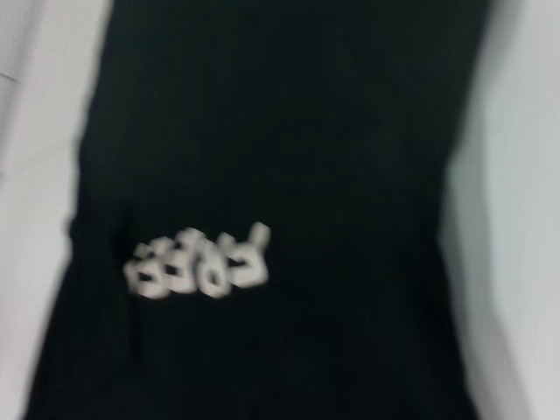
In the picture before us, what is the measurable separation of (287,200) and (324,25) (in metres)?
0.142

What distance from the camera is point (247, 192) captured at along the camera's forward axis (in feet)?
1.361

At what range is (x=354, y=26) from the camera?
15.31 inches

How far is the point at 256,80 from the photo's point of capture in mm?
452

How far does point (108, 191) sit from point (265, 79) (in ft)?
0.780

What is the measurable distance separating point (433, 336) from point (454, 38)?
0.590ft

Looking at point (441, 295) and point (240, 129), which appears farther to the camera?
point (240, 129)

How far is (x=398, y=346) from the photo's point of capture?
292 millimetres

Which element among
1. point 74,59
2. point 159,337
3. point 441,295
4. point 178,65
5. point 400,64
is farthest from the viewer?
point 74,59

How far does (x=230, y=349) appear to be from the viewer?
14.92 inches

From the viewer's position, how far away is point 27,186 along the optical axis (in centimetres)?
76.5

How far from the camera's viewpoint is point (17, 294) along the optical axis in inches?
26.73

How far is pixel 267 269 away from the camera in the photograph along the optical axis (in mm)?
376

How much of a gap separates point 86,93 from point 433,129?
0.543 m

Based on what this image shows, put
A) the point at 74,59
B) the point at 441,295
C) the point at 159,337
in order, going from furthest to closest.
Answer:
the point at 74,59 → the point at 159,337 → the point at 441,295

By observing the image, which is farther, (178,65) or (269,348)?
(178,65)

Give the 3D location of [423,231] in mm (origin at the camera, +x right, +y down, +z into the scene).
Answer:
(79, 11, 303)

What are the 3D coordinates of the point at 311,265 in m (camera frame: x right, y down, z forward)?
(0.018, 0.035, 0.349)

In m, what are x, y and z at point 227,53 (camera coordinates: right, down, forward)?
(-0.054, -0.148, 0.496)

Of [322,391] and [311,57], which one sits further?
[311,57]

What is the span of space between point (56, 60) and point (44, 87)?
0.045 meters

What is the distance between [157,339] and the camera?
0.437m

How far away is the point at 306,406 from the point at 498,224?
154 millimetres
